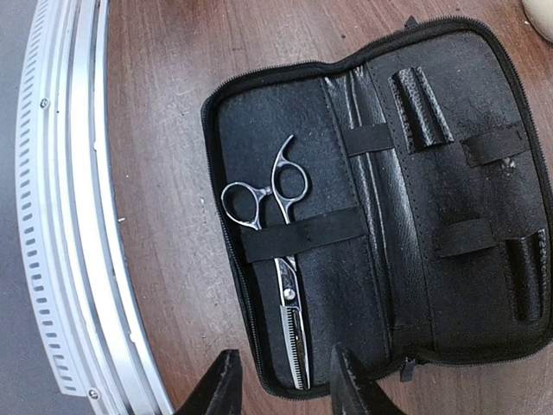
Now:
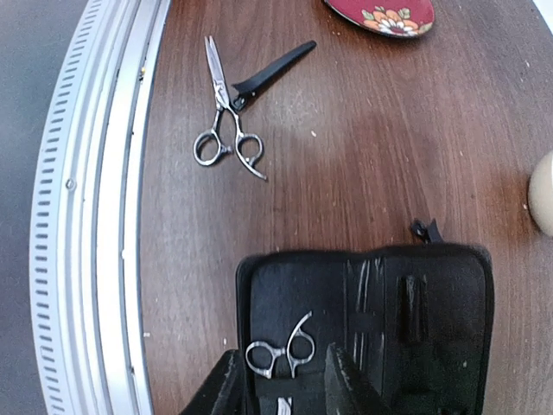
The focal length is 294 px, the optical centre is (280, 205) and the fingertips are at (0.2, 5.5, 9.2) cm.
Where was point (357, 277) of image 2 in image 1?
[341, 92]
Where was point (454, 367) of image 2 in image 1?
[499, 174]
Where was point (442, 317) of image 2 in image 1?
[459, 108]
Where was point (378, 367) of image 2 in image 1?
[401, 198]
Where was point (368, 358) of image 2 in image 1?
[384, 187]
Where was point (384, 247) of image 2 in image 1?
[361, 49]
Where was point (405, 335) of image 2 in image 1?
[420, 140]
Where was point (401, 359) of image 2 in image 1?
[426, 176]
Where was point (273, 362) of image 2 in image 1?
[258, 207]
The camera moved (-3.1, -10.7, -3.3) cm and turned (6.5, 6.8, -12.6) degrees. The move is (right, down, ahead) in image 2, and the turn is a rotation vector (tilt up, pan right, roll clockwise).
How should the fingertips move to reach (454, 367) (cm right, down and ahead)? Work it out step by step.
In image 1: (499, 174)
Lens distortion: too large to triangulate
Estimated depth ≈ 18.3 cm
Right of the camera ≈ 14.0 cm
Down from the camera ≈ 13.0 cm
From the fingertips = (right, down, depth) - fingertips = (14.0, 13.0, 18.3) - (0.2, 5.5, 9.2) = (13.8, 7.5, 9.1) cm
Between the fingers? no
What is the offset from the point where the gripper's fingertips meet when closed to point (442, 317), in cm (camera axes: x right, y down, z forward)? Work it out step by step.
In image 1: (459, 108)
Lens distortion: too large to triangulate
Estimated depth ≈ 19.7 cm
Right of the camera ≈ 12.9 cm
Down from the camera ≈ 8.9 cm
From the fingertips = (right, down, depth) - fingertips = (12.9, 8.9, 19.7) - (0.2, 5.5, 9.2) = (12.7, 3.4, 10.5) cm
Between the fingers? no
